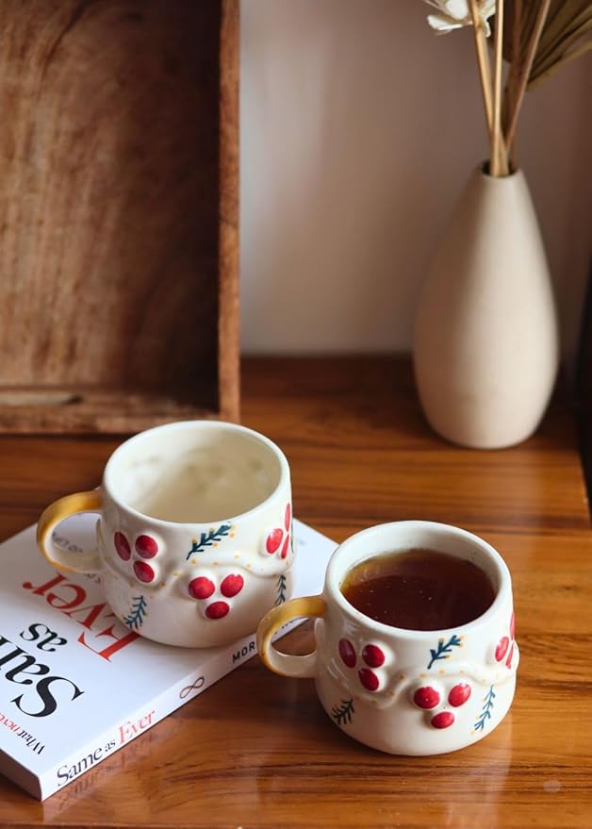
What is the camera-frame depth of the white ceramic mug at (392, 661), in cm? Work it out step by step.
Edges: (257, 640), (517, 642)
Real size across the line of sight ≈ 12.8 cm
Size in the image = √((517 − 257)² + (642 − 640)²) = 260 px
Focal length ≈ 1120 px
Depth = focal length × real size / size in the image = 1120 × 12.8 / 260 = 55.1 cm
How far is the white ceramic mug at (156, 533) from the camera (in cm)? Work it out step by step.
Edges: (35, 533), (292, 533)
Real size across the line of sight ≈ 13.9 cm
Size in the image = 292 − 35 = 257 px
Depth = focal length × real size / size in the image = 1120 × 13.9 / 257 = 60.6 cm
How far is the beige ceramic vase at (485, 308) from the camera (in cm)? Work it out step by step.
Edges: (482, 167), (482, 450)
Real size across the line of sight ≈ 19.3 cm
Size in the image = 450 − 167 = 283 px
Depth = focal length × real size / size in the image = 1120 × 19.3 / 283 = 76.4 cm
